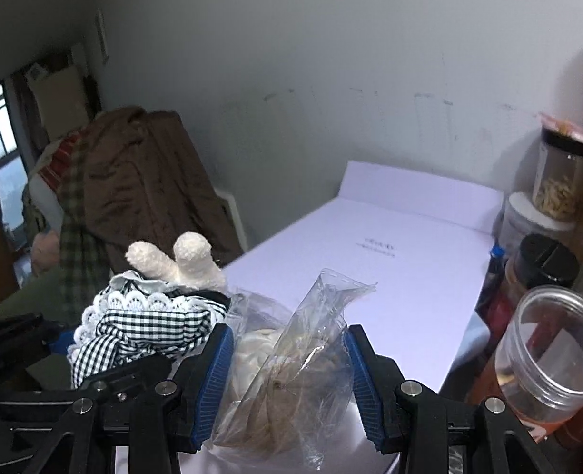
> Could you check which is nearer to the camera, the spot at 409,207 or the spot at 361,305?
The spot at 361,305.
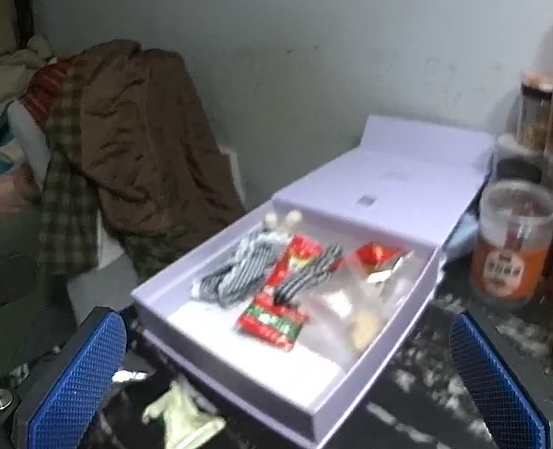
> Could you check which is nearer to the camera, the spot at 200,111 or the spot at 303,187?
The spot at 303,187.
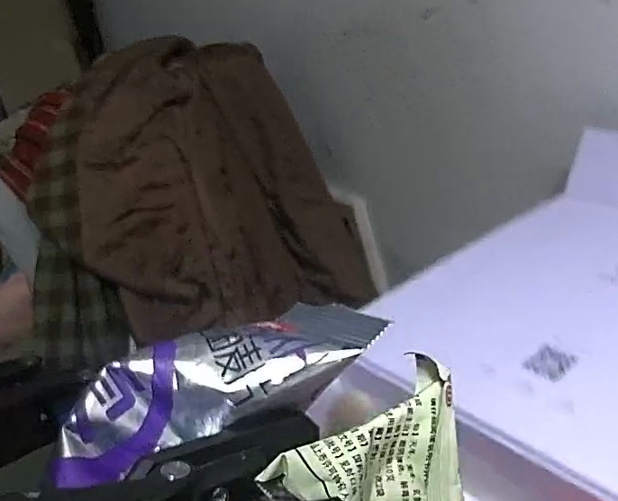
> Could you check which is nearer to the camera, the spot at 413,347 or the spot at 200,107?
The spot at 413,347.
